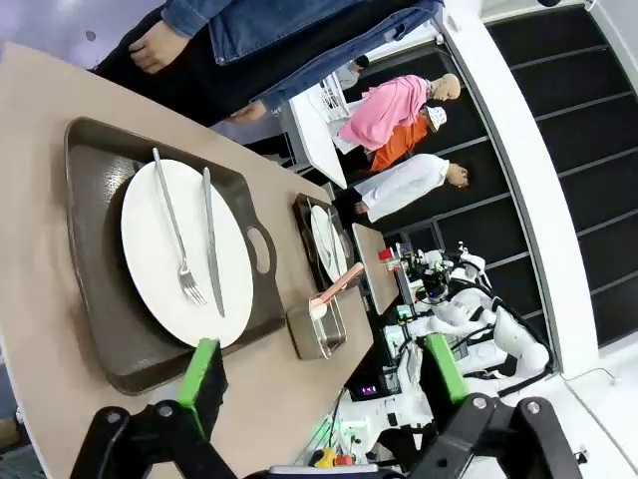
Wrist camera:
1. Which is nearest the camera out of the surface at x=205, y=259 and the surface at x=560, y=70?
The surface at x=205, y=259
2. How far away does the surface at x=365, y=246 sit from the point where this was shot?
233.8 cm
3. Measure the surface at x=560, y=70 to the surface at x=604, y=322, straight line.
352.4 cm
4. Tell me the distance between the surface at x=95, y=156 and the surface at x=121, y=253.
11.7 cm
5. Does the surface at x=604, y=322 or the surface at x=84, y=163 sit farther from the camera?
The surface at x=604, y=322
6. From the camera, how far is the surface at x=121, y=253?
35.6 cm
